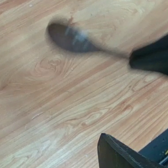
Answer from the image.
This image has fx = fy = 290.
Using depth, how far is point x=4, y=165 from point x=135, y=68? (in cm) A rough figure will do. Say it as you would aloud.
nineteen centimetres
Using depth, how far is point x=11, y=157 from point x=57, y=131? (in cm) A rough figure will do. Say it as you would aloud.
seven centimetres
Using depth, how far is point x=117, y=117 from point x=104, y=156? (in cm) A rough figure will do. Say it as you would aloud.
twenty-eight centimetres
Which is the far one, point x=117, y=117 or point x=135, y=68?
point x=117, y=117
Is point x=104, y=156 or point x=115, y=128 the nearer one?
point x=104, y=156
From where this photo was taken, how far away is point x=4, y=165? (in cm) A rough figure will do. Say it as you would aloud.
thirty-four centimetres
